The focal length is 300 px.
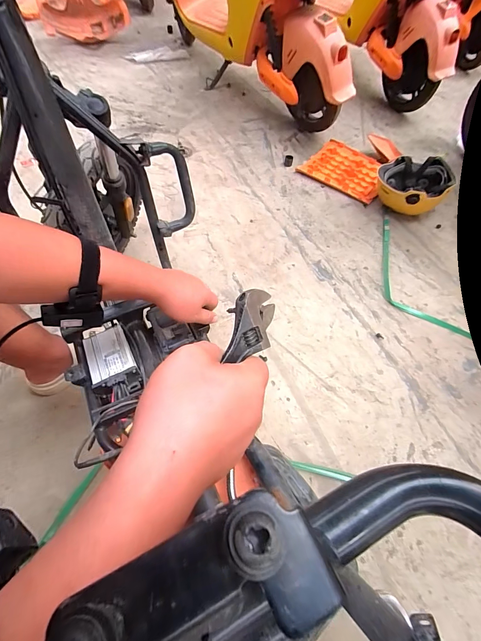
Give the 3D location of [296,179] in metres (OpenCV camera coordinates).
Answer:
(0.228, -0.579, 1.234)

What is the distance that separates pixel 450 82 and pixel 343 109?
949mm

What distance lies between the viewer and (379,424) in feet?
2.43

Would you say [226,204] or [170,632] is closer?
[170,632]

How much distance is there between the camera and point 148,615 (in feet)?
0.24

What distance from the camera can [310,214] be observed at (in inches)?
44.23

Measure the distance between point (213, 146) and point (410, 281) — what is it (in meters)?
0.98

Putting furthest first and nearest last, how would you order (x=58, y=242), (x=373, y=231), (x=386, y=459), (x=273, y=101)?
(x=273, y=101) > (x=373, y=231) > (x=386, y=459) > (x=58, y=242)

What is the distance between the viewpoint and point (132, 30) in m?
1.81

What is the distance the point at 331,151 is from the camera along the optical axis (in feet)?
4.28

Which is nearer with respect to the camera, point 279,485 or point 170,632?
point 170,632

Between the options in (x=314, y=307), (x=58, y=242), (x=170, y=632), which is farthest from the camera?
(x=314, y=307)

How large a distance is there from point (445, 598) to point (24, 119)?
3.463 ft

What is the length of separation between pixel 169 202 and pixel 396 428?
103.9 cm

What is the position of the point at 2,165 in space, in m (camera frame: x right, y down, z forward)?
(-0.321, -0.210, 0.407)

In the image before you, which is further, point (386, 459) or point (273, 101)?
point (273, 101)

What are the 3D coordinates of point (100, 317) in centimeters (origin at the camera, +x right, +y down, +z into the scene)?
(-19.3, -0.4, 41.4)

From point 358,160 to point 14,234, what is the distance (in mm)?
1378

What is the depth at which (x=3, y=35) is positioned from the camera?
1.075 ft

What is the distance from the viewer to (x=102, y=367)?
492 millimetres

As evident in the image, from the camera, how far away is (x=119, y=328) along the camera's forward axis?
54.0 cm

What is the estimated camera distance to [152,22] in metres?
2.07

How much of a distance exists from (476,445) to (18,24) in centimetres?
111.4
